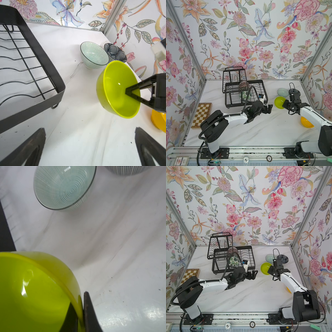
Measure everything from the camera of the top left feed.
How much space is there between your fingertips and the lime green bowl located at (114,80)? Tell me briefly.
180 mm from the fingertips.
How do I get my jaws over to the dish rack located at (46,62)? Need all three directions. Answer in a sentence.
The fingertips need to go 102 mm to the left, 25 mm up and 158 mm forward.
